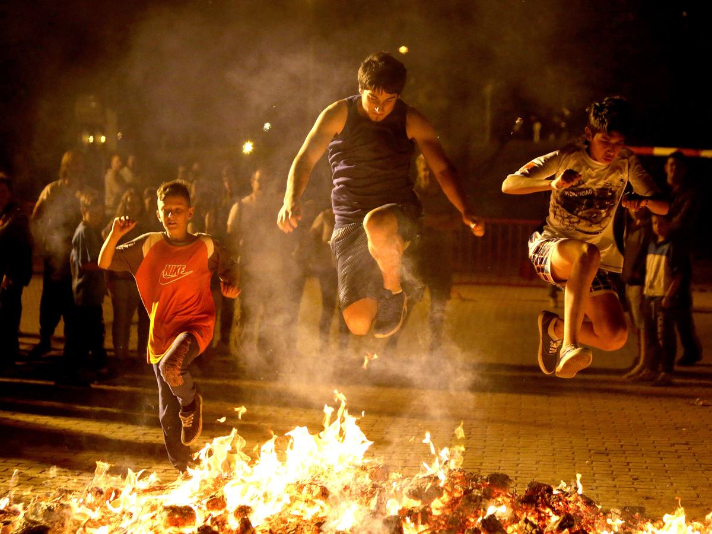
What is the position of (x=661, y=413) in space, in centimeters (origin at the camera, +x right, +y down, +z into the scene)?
(277, 133, 755)

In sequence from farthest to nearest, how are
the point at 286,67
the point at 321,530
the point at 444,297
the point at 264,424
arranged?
the point at 286,67
the point at 444,297
the point at 264,424
the point at 321,530

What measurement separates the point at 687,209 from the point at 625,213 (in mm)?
2787

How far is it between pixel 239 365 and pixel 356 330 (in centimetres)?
408

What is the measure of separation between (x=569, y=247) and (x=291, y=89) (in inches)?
315

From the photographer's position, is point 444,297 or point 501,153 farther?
point 501,153

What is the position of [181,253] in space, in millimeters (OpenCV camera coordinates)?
(-1041, -80, 4976)

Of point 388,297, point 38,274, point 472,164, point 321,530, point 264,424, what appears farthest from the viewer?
point 472,164

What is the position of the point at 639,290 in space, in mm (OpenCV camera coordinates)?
(2991, 248, 8773)

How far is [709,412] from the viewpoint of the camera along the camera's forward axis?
7.63m

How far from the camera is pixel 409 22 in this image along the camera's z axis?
12.6 m

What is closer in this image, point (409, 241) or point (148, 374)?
point (409, 241)

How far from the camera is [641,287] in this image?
8757 millimetres

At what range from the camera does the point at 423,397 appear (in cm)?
795

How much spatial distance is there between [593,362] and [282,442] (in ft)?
15.5

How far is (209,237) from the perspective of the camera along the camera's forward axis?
5.12 meters

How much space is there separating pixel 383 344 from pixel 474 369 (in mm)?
1134

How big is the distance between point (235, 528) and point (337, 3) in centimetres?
848

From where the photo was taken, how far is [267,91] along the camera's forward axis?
41.9 ft

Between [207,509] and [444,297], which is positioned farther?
[444,297]

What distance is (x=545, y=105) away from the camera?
1874cm

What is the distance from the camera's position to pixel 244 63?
1157 cm

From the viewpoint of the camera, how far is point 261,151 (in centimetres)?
1597
